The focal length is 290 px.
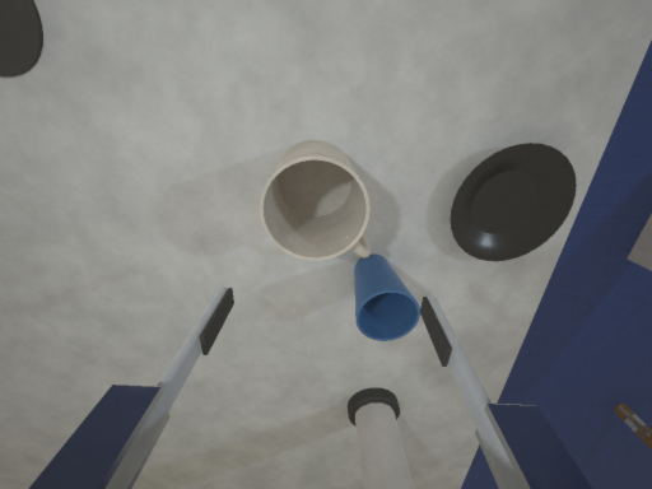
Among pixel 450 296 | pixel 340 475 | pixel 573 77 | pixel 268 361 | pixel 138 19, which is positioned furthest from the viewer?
pixel 340 475

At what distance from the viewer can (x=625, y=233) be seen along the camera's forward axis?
1263 millimetres

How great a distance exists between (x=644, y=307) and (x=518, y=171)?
1.845m

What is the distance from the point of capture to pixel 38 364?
438 millimetres

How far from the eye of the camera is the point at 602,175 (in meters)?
1.141

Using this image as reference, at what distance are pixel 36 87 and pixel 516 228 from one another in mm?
544

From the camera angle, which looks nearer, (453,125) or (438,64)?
(438,64)

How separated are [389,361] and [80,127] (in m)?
0.498

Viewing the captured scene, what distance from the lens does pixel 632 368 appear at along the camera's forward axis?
1.658m

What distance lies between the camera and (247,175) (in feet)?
1.059

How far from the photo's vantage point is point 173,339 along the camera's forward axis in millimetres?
425

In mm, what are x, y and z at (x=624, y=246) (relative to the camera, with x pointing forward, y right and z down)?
(1291, 1348, 9)

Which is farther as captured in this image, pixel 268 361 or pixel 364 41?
pixel 268 361

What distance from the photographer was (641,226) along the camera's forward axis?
124.8 cm

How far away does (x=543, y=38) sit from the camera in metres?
0.275

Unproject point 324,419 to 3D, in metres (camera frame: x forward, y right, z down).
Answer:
(0.522, -0.003, 0.319)

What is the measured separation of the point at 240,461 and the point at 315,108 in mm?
657
